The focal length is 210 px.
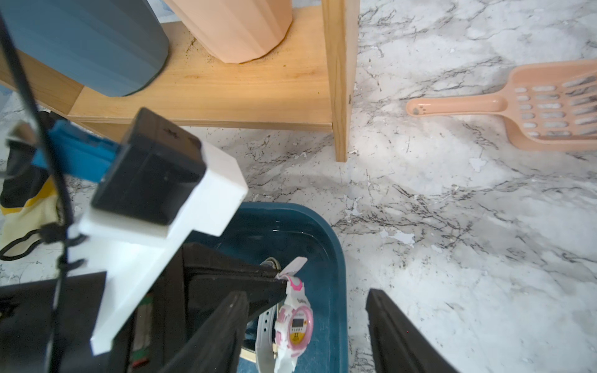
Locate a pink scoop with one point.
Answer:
(549, 107)

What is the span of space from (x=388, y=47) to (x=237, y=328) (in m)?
0.35

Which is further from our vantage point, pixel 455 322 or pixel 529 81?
pixel 529 81

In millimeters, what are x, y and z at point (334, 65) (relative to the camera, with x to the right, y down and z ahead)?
(22, -69, 130)

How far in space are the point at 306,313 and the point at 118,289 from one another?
112 mm

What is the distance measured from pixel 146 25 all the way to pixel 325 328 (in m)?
0.34

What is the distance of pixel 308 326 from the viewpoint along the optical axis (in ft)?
0.49

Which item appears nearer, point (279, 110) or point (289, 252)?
point (279, 110)

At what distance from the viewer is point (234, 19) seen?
0.18 metres

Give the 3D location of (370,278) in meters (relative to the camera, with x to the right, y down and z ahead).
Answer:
(0.071, 0.086, 0.207)

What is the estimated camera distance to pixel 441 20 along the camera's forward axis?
11.39 inches

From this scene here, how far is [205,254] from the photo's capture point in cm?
13.1

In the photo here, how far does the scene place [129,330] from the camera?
9.1cm

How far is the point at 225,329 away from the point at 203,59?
26.9 cm

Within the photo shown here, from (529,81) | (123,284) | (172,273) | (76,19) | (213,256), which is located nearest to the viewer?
(123,284)

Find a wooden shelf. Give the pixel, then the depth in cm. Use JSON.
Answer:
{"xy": [225, 96], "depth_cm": 22.2}

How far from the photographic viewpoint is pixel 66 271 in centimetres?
8.0

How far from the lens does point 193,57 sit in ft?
0.83

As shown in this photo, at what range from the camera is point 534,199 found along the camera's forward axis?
0.20m
